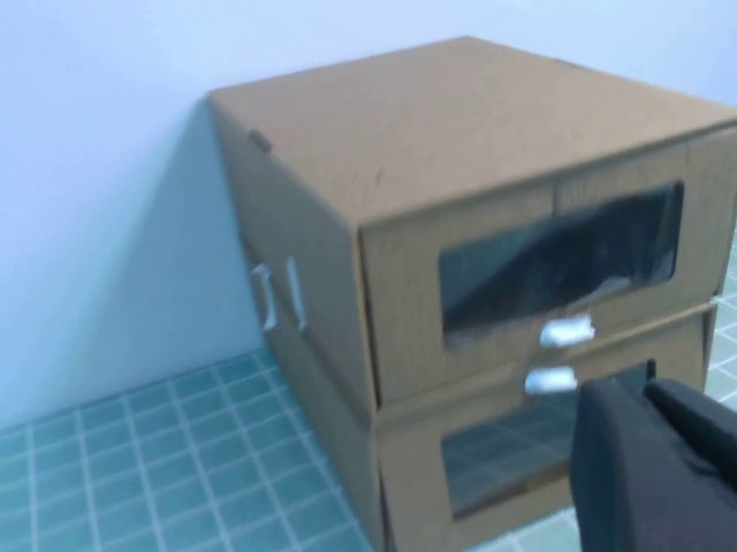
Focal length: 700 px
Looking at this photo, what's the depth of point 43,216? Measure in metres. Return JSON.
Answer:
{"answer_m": 0.624}
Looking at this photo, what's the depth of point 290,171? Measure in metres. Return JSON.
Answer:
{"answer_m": 0.447}
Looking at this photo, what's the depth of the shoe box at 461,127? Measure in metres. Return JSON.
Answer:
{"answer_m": 0.479}
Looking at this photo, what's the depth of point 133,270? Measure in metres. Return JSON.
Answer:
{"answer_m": 0.678}
